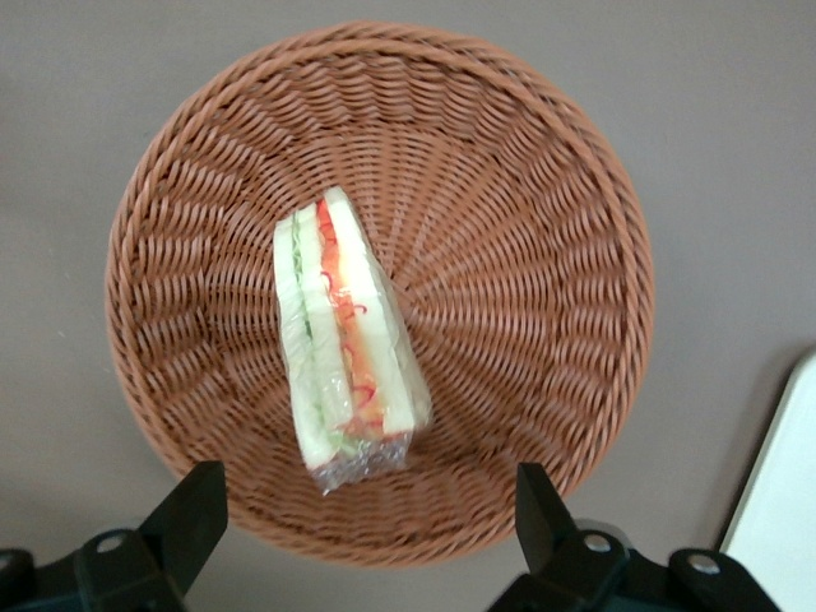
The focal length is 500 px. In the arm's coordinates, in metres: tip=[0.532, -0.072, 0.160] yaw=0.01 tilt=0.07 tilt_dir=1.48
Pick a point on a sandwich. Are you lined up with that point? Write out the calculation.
Sandwich: at (343, 339)
Going straight down, the gripper lands at: (380, 434)
Offset right in the image ~ -0.017 m
Offset up in the image ~ 0.035 m
Image right, in the arm's axes = (cos(yaw), sin(yaw)) = (cos(0.01), sin(0.01)) = (1.000, 0.010)
Image up, in the arm's axes = (-sin(yaw), cos(yaw)) = (-0.010, 1.000)
Move = offset right * image right + offset up * image up = -0.017 * (1.000, 0.010) + 0.035 * (-0.010, 1.000) = (-0.017, 0.035) m
Target = tip + move = (0.532, -0.072) + (-0.017, 0.035) = (0.515, -0.037) m
Length of the move = sqrt((-0.017)**2 + 0.035**2) = 0.039 m
Lined up (within 0.02 m)? 0.039 >= 0.02, so no
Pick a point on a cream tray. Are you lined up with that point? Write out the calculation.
Cream tray: at (780, 510)
Going straight down, the gripper lands at: (380, 434)
Offset right in the image ~ 0.268 m
Offset up in the image ~ -0.103 m
Image right, in the arm's axes = (cos(yaw), sin(yaw)) = (cos(0.01), sin(0.01)) = (1.000, 0.010)
Image up, in the arm's axes = (-sin(yaw), cos(yaw)) = (-0.010, 1.000)
Move = offset right * image right + offset up * image up = 0.268 * (1.000, 0.010) + (-0.103) * (-0.010, 1.000) = (0.269, -0.100) m
Target = tip + move = (0.532, -0.072) + (0.269, -0.100) = (0.801, -0.172) m
Length of the move = sqrt(0.269**2 + (-0.100)**2) = 0.287 m
Lined up (within 0.02 m)? 0.287 >= 0.02, so no
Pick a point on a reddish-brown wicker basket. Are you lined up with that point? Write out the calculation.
Reddish-brown wicker basket: at (524, 241)
Going straight down, the gripper lands at: (380, 434)
Offset right in the image ~ 0.084 m
Offset up in the image ~ 0.081 m
Image right, in the arm's axes = (cos(yaw), sin(yaw)) = (cos(0.01), sin(0.01)) = (1.000, 0.010)
Image up, in the arm's axes = (-sin(yaw), cos(yaw)) = (-0.010, 1.000)
Move = offset right * image right + offset up * image up = 0.084 * (1.000, 0.010) + 0.081 * (-0.010, 1.000) = (0.083, 0.082) m
Target = tip + move = (0.532, -0.072) + (0.083, 0.082) = (0.615, 0.010) m
Length of the move = sqrt(0.083**2 + 0.082**2) = 0.117 m
Lined up (within 0.02 m)? 0.117 >= 0.02, so no
